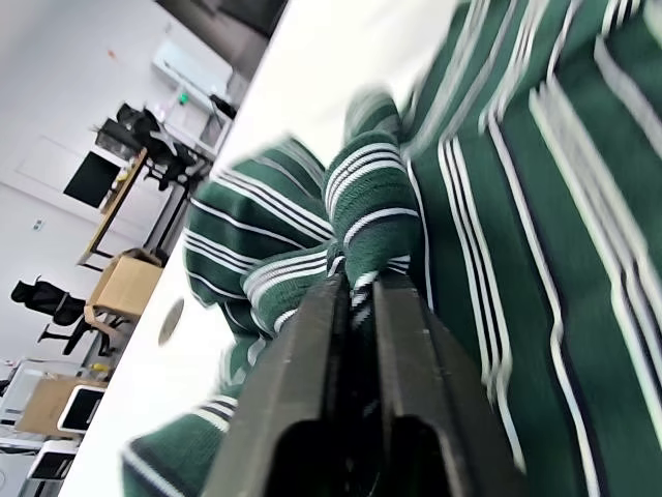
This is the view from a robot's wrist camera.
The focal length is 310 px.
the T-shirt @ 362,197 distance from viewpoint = 3.4 in
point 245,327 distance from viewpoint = 5.5 in
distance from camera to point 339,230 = 3.5 in
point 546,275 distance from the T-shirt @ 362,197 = 2.4 in
